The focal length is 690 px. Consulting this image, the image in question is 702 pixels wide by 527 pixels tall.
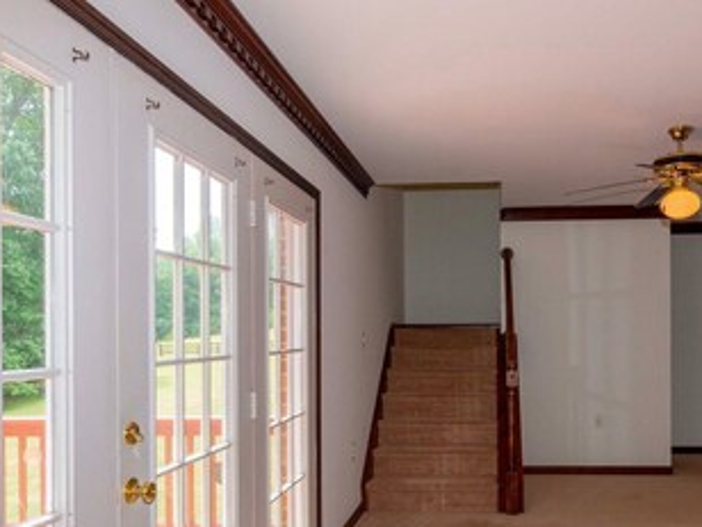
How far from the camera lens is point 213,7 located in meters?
2.46

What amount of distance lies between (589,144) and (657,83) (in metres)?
1.06

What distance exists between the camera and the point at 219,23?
255 centimetres

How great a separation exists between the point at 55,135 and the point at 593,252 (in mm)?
5240

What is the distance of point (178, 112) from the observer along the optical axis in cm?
226

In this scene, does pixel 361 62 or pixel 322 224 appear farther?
pixel 322 224

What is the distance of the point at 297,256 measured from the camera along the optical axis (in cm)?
355

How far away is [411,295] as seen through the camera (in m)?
7.58

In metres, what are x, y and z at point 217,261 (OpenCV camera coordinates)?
(-0.45, 0.00, 2.53)

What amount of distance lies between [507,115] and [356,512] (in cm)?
282

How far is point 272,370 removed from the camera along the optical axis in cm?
310

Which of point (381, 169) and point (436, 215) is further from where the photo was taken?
point (436, 215)

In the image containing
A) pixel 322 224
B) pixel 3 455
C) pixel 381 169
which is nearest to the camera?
pixel 3 455

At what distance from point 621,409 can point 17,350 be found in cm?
548

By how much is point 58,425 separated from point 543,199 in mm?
4909

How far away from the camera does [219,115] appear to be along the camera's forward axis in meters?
2.55

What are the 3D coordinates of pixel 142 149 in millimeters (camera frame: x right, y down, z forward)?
(-550, -298, 2031)

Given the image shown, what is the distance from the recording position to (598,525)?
169 inches

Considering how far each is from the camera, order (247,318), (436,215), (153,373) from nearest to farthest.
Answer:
1. (153,373)
2. (247,318)
3. (436,215)

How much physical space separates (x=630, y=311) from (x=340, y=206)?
10.0ft

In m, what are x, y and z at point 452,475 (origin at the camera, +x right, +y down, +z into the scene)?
(0.76, 1.58, 4.96)

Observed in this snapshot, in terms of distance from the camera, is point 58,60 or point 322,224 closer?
point 58,60

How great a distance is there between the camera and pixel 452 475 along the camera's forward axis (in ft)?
16.3
